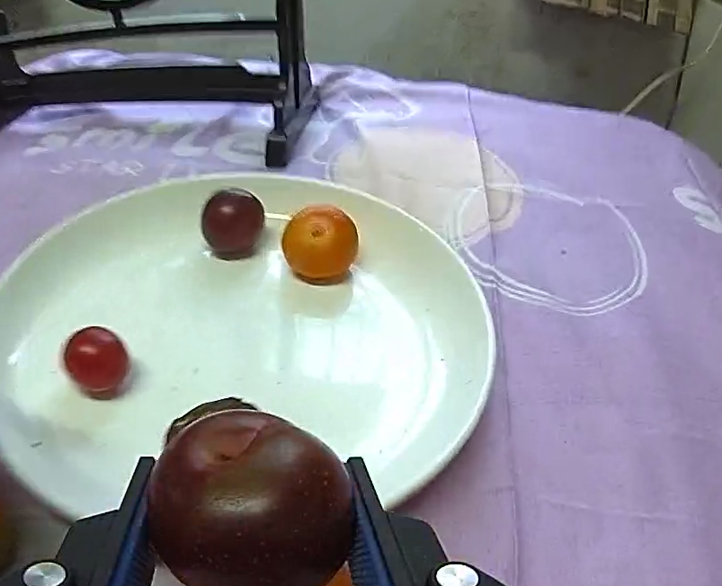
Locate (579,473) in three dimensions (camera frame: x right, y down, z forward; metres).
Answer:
(0.103, 0.079, 0.231)

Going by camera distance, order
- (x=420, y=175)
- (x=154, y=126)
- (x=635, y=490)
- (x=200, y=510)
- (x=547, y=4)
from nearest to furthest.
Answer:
1. (x=200, y=510)
2. (x=635, y=490)
3. (x=420, y=175)
4. (x=154, y=126)
5. (x=547, y=4)

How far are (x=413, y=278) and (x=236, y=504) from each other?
23.3 cm

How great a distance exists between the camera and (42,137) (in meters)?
0.475

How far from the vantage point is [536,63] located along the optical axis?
100.4 centimetres

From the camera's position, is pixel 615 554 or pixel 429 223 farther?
pixel 429 223

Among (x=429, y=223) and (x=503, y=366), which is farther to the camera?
(x=429, y=223)

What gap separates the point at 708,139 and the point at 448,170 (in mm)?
917

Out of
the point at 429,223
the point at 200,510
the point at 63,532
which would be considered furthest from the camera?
the point at 429,223

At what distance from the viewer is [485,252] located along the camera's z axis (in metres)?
0.352

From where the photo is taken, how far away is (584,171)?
1.467 feet

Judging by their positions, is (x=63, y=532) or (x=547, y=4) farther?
(x=547, y=4)

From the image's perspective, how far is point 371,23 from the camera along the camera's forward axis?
1.014 m

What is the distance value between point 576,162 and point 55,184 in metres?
0.444

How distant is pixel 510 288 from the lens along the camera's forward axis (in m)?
0.327

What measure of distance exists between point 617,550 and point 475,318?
0.426 ft

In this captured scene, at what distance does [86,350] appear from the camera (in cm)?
22.4

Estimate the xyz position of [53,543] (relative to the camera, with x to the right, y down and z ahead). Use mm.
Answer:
(-121, 102, 182)

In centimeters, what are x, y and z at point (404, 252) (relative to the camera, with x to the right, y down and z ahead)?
(2.5, -2.4, 32.2)

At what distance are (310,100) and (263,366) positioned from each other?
0.337m

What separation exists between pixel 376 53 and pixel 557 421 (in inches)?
38.01

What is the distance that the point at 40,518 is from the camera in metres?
0.189

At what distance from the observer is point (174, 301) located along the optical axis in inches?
11.68
